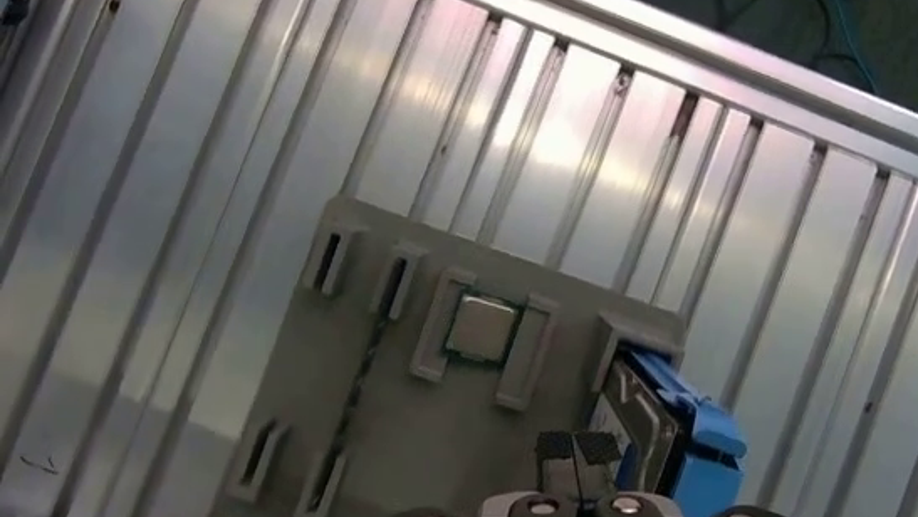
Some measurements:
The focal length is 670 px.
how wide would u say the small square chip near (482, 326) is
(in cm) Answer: roughly 3.1 cm
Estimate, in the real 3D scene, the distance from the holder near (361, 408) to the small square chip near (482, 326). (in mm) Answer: Estimated: 80 mm.
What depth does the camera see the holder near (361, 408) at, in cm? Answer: About 35.7 cm.
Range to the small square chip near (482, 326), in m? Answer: Roughly 0.352 m from the viewpoint.
